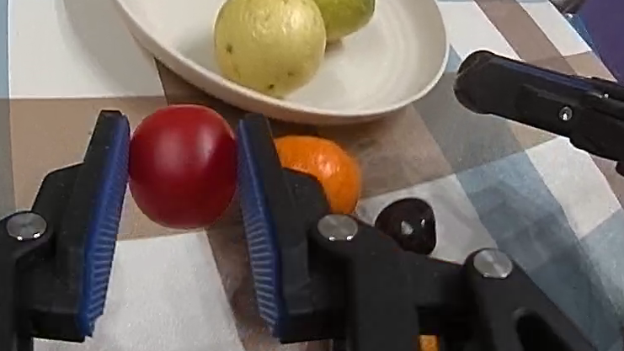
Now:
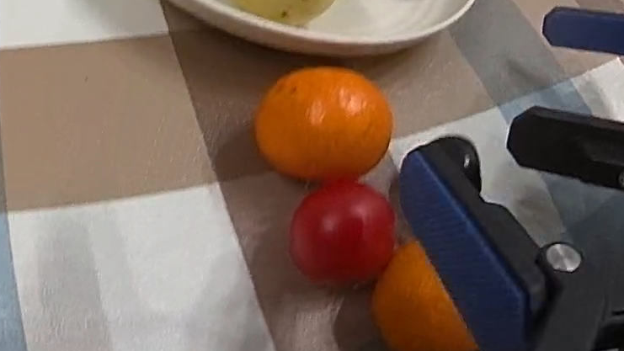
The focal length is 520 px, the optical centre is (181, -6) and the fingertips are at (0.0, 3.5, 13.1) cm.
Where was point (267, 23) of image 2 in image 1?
[255, 94]
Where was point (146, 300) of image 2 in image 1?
[140, 329]
